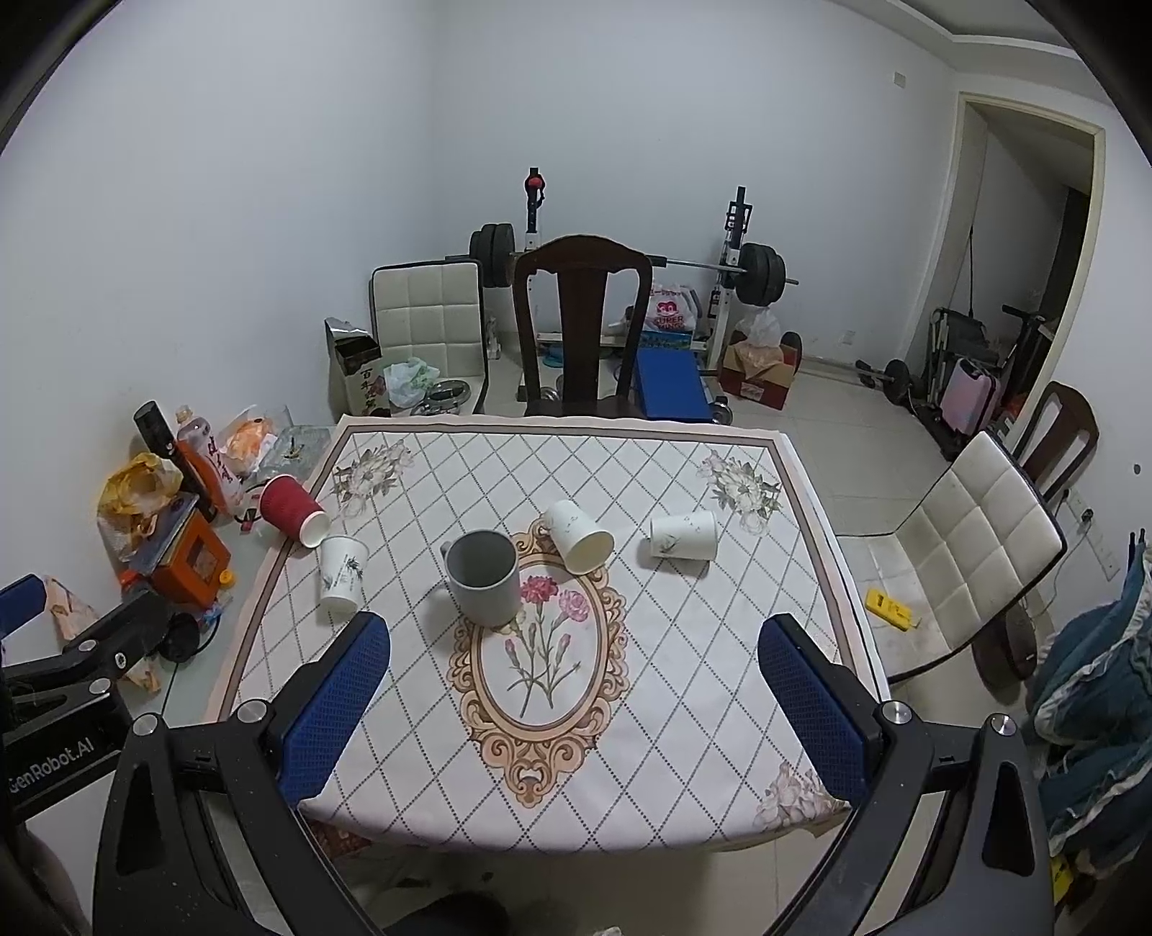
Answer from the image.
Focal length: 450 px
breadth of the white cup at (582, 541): 61 millimeters
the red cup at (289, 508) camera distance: 577 millimeters
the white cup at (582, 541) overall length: 103 millimeters
